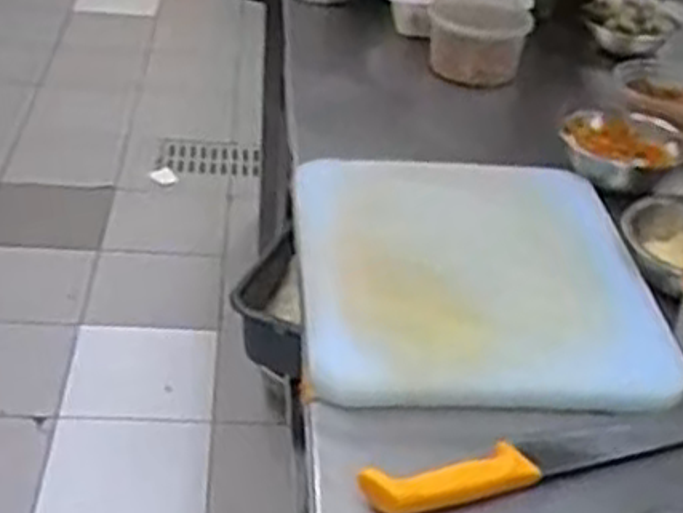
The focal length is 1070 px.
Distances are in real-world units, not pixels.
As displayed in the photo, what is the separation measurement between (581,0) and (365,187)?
2.693 feet

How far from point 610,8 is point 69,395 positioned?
128.6 centimetres

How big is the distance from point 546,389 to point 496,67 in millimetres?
721

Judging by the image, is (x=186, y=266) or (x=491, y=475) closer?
(x=491, y=475)

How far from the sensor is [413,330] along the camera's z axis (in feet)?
3.30

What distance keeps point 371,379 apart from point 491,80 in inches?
30.00

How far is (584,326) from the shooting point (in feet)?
3.43

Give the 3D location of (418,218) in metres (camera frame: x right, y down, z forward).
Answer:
(0.082, -0.041, 1.148)

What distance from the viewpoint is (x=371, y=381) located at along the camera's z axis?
95.0cm

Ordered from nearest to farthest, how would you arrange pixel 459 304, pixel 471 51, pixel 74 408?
pixel 459 304 < pixel 471 51 < pixel 74 408

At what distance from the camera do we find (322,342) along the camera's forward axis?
3.140ft

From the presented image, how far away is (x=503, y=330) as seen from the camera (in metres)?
1.03

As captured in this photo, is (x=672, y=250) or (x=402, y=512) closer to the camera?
(x=402, y=512)

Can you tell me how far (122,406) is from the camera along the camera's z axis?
219.3 centimetres

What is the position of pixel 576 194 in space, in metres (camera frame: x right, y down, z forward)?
(0.269, -0.071, 1.220)

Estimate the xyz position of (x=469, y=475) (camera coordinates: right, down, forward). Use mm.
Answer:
(100, 172, 838)

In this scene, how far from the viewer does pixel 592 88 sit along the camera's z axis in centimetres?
145.9

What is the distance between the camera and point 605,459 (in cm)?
90.3

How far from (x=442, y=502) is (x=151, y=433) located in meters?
1.38

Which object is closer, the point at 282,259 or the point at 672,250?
the point at 672,250

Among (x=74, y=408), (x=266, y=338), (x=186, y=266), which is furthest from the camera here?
(x=186, y=266)

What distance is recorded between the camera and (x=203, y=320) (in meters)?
2.53

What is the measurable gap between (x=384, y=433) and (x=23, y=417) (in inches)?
55.49
